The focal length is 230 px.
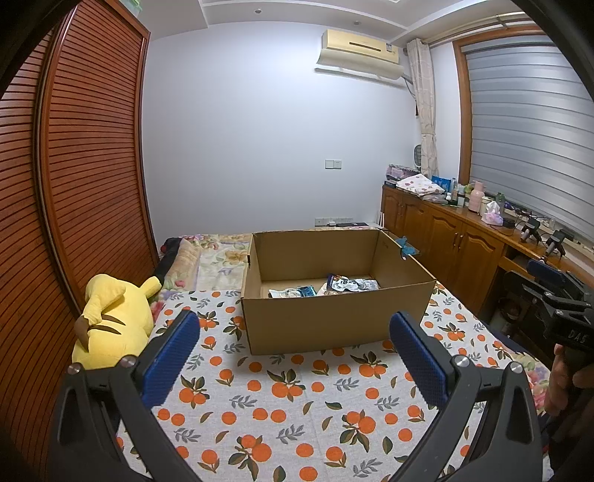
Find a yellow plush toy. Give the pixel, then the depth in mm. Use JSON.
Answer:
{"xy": [111, 319], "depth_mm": 434}

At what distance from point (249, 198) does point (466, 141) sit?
212.5cm

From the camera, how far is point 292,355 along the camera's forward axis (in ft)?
1.119

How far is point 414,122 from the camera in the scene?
202.7 centimetres

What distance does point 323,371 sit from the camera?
309 mm

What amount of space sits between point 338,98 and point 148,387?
2376 mm

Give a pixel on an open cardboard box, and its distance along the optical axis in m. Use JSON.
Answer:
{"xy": [334, 319], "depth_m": 0.315}

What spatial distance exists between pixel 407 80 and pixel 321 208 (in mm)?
1822

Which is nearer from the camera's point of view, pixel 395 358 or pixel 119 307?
pixel 395 358

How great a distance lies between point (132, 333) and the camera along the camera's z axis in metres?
0.447

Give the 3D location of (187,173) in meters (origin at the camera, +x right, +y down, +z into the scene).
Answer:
(-1.019, -0.687, 1.919)

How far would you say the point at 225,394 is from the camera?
0.866 feet

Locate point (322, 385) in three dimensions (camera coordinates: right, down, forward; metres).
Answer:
(0.040, 0.203, 0.284)

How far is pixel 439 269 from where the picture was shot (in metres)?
1.552

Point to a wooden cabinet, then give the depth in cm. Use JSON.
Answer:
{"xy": [457, 237], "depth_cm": 132.7}

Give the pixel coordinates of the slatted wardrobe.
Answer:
[74,167]

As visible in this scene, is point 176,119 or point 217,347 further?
point 176,119

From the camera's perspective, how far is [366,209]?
93.96 inches

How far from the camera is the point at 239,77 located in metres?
1.626

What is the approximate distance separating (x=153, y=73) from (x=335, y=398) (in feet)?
8.650

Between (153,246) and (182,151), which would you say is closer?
(153,246)
